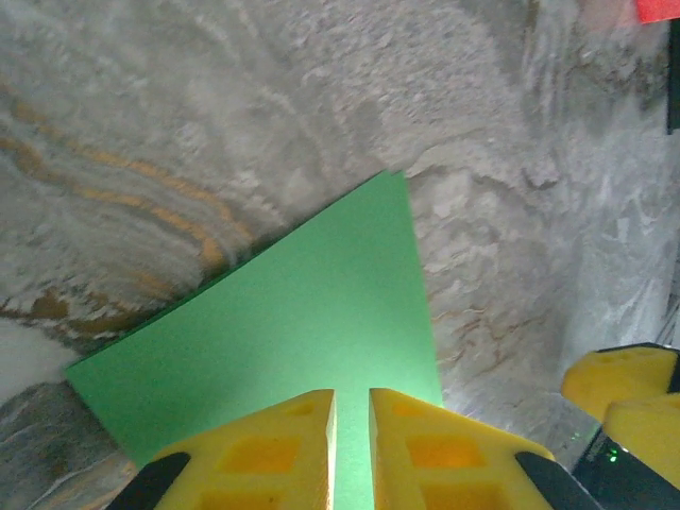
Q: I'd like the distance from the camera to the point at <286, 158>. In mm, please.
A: 101
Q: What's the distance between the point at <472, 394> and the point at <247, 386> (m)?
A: 0.128
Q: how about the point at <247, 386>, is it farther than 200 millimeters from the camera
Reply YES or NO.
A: NO.
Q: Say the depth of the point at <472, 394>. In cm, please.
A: 19.6
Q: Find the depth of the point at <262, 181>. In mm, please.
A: 98
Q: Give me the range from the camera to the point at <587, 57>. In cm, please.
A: 20.7
